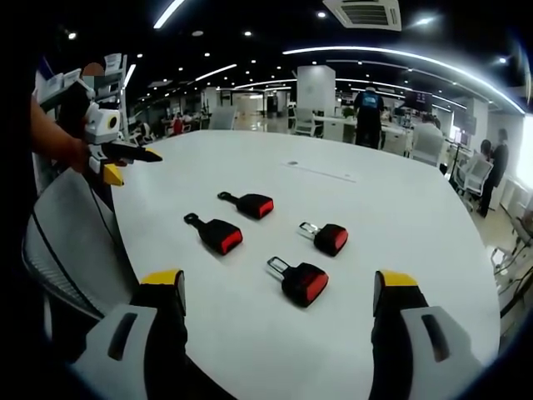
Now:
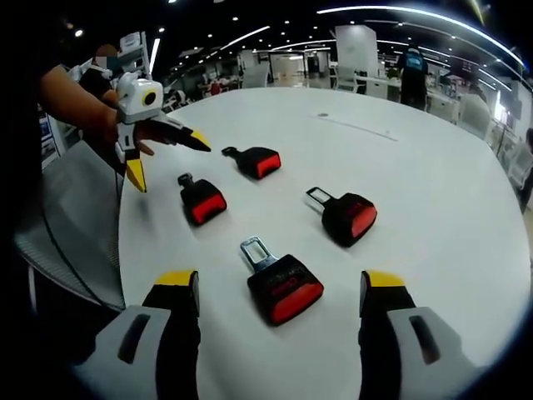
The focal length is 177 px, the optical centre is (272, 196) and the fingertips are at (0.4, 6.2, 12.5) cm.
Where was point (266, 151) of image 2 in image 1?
[261, 197]
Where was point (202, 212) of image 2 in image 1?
[227, 245]
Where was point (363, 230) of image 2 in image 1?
[341, 245]
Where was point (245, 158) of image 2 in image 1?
[244, 203]
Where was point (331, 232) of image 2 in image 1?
[321, 249]
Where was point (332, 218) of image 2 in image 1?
[321, 239]
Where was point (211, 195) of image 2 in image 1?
[232, 231]
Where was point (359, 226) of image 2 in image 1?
[339, 242]
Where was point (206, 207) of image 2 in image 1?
[230, 241]
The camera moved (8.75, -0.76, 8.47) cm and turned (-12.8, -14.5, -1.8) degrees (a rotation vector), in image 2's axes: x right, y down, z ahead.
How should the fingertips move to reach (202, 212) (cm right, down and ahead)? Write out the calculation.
In image 1: (227, 245)
Lens distortion: small
Corrected for the turn = (227, 245) rotated by (12.8, 14.5, 1.8) degrees = (273, 203)
Shift in x = 273 - 202 = 71 px
Pixels from centre = 273 - 272 = 1 px
Depth = (focal length * move right - pixels from centre * move ahead) / shift = (177 * 8.75 - 1 * 8.47) / 71 = (1548.75 - 8.47) / 71 = 1540.28 / 71 = 21.7 cm
Right of the camera ~ -9.1 cm
Down from the camera ~ 2.1 cm
From the fingertips = (right, down, depth) - fingertips = (-9.1, 2.1, 21.7) - (0.4, 6.2, 12.5) = (-9.5, -4.1, 9.2) cm
Between the fingers? no
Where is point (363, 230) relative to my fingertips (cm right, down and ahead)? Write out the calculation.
In image 1: (341, 245)
Lens distortion: noticeable, but triangulation still works here
Corrected for the turn = (341, 245) rotated by (12.8, 14.5, 1.8) degrees = (394, 211)
Shift in x = 394 - 363 = 31 px
Pixels from centre = 394 - 272 = 122 px
Depth = (focal length * move right - pixels from centre * move ahead) / shift = (177 * 8.75 - 122 * 8.47) / 31 = (1548.75 - 1033.34) / 31 = 515.41 / 31 = 16.6 cm
Right of the camera ~ 9.6 cm
Down from the camera ~ 3.6 cm
From the fingertips = (right, down, depth) - fingertips = (9.6, 3.6, 16.6) - (0.4, 6.2, 12.5) = (9.2, -2.6, 4.1) cm
Between the fingers? no
